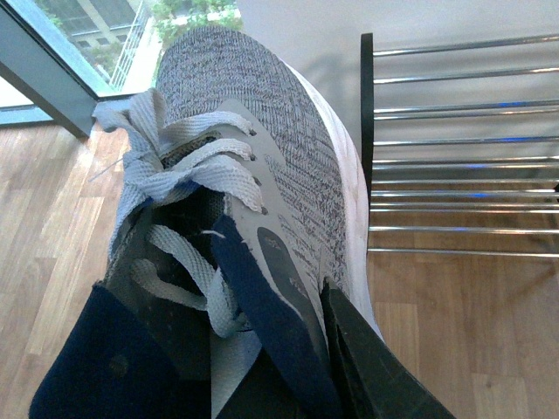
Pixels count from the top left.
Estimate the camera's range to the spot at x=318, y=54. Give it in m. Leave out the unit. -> 0.547
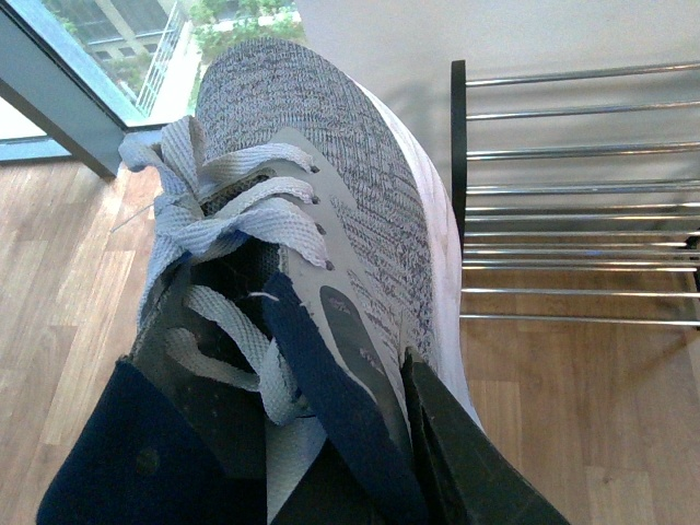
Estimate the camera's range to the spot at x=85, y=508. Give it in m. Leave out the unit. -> 0.064
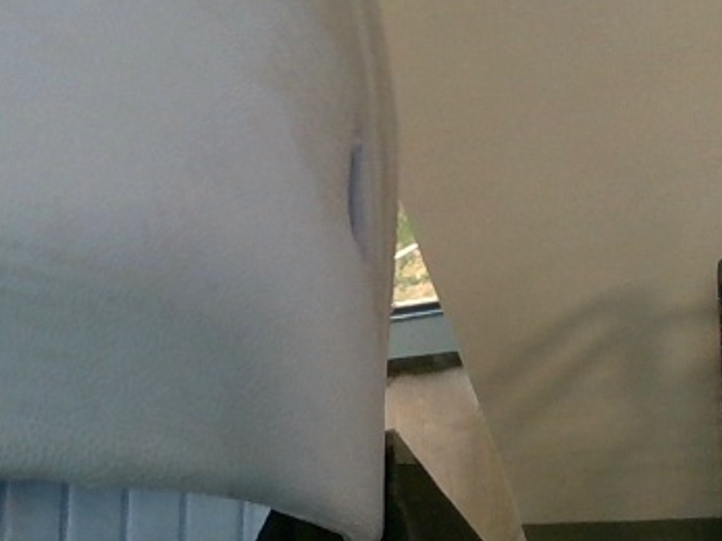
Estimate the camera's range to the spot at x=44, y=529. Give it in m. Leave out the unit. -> 0.105
